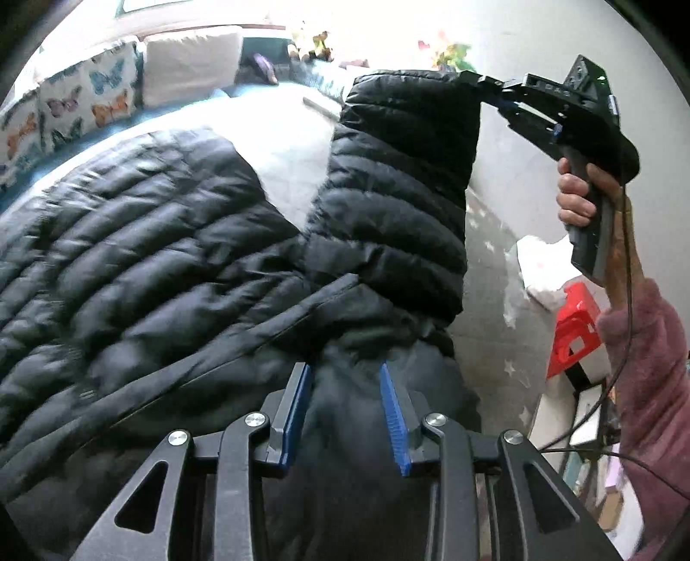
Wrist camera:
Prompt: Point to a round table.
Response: The camera can't see the round table from here.

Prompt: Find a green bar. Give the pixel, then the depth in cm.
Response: I can't spot any green bar.

Prompt: What is the depth value of the black puffer jacket @ column 130, row 242? No need to be exact. Answer in a sentence.
Response: That's 16 centimeters.

Prompt: Find a sleeve. Give the pixel, then the depth in cm.
Response: column 401, row 173, 20 centimeters

